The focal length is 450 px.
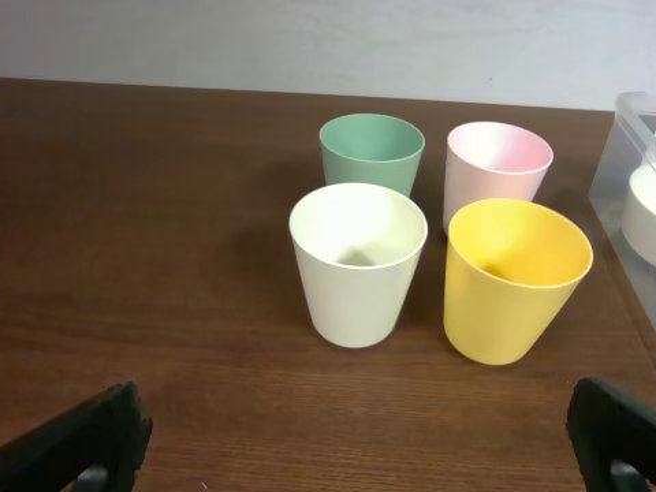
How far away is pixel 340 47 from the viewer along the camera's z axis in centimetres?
56.4

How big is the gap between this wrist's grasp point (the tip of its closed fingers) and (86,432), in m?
0.050

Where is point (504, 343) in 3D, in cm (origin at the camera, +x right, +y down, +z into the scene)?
(10.4, 5.8, 25.3)

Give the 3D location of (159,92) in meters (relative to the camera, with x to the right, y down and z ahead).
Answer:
(-0.223, -0.205, 0.608)

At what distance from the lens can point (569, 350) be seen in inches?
11.07

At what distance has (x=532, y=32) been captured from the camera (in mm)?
520

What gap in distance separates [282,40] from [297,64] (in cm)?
3.4

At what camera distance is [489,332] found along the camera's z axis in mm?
248

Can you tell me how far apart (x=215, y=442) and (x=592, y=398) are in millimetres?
211

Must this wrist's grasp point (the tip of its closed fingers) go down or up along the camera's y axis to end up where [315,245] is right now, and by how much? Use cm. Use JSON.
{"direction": "up", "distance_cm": 3.4}

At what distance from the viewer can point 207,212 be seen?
1.325 ft

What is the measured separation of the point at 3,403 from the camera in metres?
0.266

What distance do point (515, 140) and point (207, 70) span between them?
0.436m

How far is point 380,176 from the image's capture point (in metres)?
0.308

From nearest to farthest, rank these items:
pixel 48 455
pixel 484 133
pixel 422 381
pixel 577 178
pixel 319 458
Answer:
1. pixel 48 455
2. pixel 319 458
3. pixel 422 381
4. pixel 484 133
5. pixel 577 178

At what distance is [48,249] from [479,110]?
0.498 meters

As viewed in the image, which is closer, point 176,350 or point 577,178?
point 176,350

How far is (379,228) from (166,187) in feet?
0.782

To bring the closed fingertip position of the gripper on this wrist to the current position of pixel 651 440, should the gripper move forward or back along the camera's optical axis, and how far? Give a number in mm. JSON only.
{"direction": "back", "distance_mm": 29}

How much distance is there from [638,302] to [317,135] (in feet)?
1.173

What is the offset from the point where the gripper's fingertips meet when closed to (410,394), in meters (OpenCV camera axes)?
(0.043, 0.055, 0.167)

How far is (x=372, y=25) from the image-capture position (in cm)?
54.3

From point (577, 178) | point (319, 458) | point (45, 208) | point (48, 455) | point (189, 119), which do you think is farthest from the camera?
point (189, 119)

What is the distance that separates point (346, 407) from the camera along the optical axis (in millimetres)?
257

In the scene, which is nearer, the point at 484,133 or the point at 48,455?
the point at 48,455

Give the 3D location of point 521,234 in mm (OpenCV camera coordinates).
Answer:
(123, -7, 272)

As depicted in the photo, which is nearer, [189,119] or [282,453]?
[282,453]
